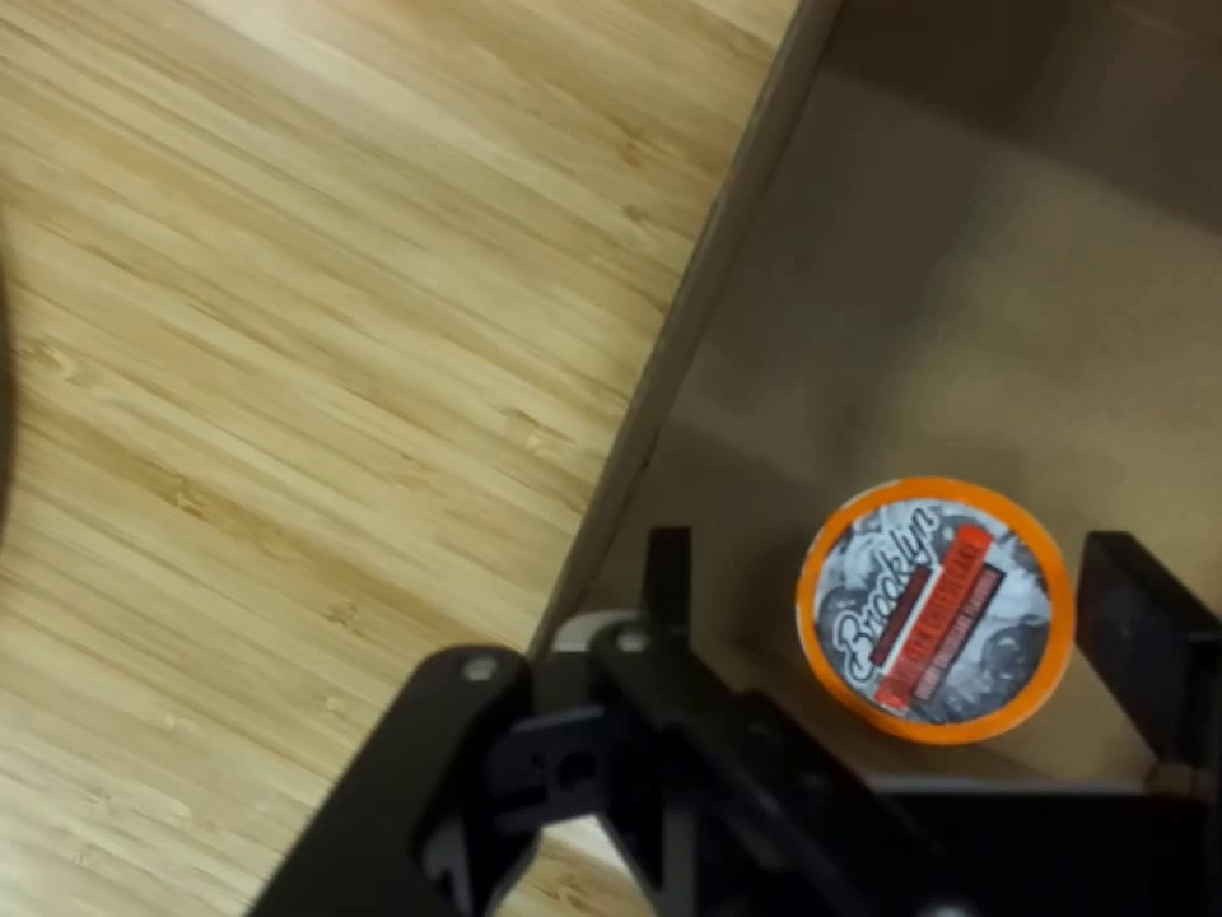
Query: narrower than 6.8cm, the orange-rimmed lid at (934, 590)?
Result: Yes
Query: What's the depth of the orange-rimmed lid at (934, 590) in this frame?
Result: It's about 0.168m away.
